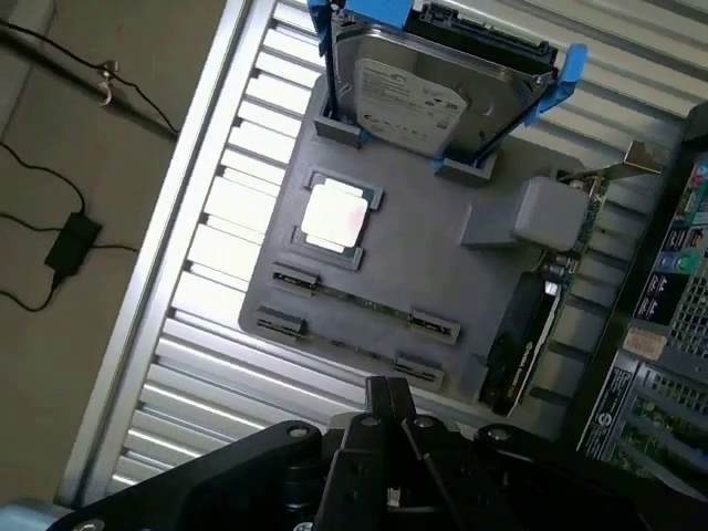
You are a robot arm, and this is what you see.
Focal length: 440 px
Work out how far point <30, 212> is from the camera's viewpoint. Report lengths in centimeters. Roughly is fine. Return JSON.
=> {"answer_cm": 122}
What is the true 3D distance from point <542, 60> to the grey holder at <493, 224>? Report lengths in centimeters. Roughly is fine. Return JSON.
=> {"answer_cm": 10}
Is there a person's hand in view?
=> No, none visible.
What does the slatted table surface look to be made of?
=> Metal, probably aluminium.
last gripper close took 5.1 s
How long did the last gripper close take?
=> 5.1 s
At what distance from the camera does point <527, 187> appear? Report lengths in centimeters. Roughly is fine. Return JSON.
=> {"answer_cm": 20}
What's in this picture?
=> A wrist-camera view of a slatted metal table with a grey board holding computer parts, including a hard drive in a blue-trimmed caddy, a square chip and memory sticks, with a black gripper at the bottom and a computer case at the right.
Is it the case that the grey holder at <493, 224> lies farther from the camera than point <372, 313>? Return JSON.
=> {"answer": false}
